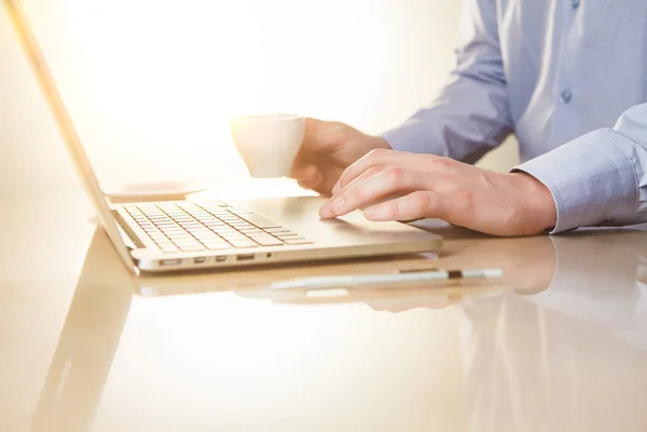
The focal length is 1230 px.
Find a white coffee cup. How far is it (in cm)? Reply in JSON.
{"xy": [269, 143], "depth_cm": 101.0}
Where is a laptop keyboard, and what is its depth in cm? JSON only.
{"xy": [208, 228], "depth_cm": 85.3}
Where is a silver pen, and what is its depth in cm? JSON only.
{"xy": [386, 278], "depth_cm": 74.2}
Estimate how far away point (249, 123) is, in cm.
100.1
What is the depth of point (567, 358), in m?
0.619
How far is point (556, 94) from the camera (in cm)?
120.0
